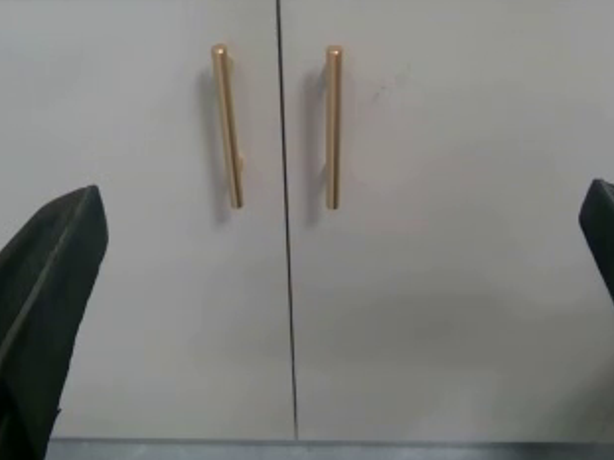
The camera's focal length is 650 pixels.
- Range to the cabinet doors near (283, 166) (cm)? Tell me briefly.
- From the lens, the cabinet doors near (283, 166) is about 55.4 centimeters away.
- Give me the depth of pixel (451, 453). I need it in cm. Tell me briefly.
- Looking through the camera, pixel (451, 453) is about 102.0 centimeters away.
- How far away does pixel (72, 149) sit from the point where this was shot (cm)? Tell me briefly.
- The z-distance from the camera to pixel (72, 149) is 53.3 centimeters.
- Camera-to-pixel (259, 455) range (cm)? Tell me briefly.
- Pixel (259, 455) sits 101.1 centimeters from the camera.
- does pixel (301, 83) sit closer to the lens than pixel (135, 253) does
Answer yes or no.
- Yes
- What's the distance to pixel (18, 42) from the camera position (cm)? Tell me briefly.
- From the lens, pixel (18, 42) is about 46.2 centimeters away.
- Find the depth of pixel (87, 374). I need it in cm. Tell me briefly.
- Measured from the camera, pixel (87, 374) is 76.7 centimeters away.
